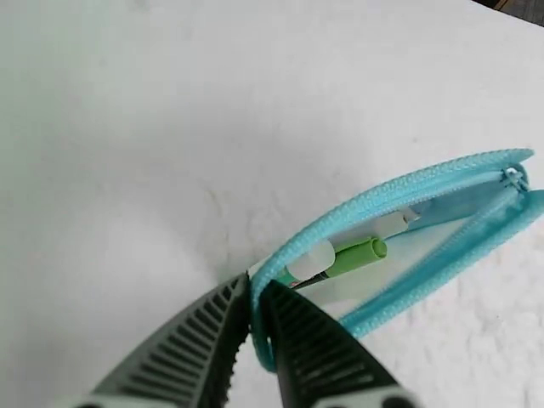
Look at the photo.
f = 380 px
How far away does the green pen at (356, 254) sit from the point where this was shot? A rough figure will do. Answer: 211 millimeters
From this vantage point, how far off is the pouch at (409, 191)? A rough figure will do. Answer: 132 millimeters
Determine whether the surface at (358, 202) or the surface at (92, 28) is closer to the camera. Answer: the surface at (358, 202)
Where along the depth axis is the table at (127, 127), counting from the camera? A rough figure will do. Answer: 335 millimeters
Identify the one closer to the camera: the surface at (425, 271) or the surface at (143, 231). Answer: the surface at (425, 271)
